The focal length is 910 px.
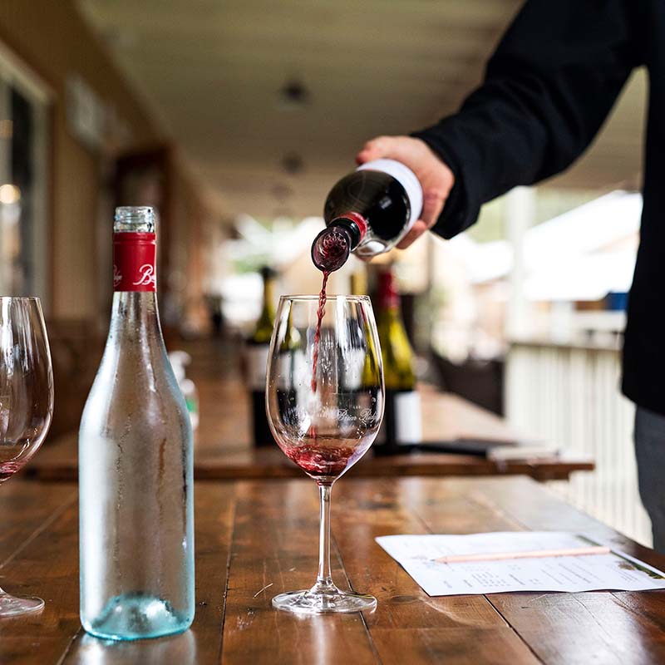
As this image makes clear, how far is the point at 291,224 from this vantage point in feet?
69.6

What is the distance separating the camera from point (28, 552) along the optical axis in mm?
846

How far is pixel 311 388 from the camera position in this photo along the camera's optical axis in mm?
668

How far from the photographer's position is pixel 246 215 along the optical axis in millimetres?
17391

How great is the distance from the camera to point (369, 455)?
1.58 m

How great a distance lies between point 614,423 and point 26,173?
3.09 m

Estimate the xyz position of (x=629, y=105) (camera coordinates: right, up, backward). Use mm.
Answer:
(2405, 1840, -7367)

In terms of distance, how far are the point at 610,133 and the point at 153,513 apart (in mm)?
8544

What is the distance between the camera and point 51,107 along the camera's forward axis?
4824mm

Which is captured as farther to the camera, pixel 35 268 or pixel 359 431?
pixel 35 268

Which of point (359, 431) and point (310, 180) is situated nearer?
point (359, 431)

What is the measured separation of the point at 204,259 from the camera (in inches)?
575

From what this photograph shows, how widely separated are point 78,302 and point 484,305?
35.4 ft

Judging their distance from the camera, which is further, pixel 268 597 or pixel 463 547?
pixel 463 547

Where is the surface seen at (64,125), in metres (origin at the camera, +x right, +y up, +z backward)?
(-1.50, 1.15, -5.08)

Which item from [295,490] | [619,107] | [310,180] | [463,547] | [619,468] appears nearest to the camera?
[463,547]

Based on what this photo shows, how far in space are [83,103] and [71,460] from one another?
4.45m

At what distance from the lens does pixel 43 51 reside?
14.9 ft

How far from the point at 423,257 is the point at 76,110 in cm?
836

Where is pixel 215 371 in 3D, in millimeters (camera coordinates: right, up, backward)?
(-492, -166, -3836)

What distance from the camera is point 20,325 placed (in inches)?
26.6

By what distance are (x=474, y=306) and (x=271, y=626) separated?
51.4 ft

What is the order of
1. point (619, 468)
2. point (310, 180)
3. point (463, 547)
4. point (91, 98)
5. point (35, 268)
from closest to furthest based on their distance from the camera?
point (463, 547) → point (619, 468) → point (35, 268) → point (91, 98) → point (310, 180)
